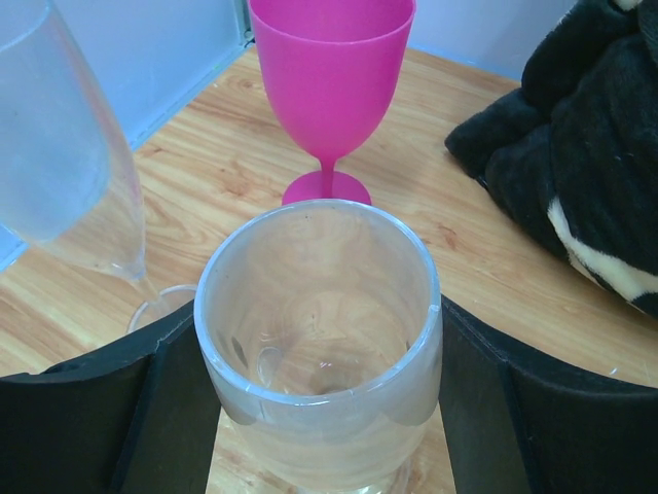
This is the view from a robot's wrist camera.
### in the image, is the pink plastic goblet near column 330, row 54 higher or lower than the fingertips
higher

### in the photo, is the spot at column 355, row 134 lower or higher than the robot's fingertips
higher

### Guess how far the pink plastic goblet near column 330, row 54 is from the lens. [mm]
183 mm

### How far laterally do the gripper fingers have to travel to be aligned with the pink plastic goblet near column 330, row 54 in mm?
4 mm to the left

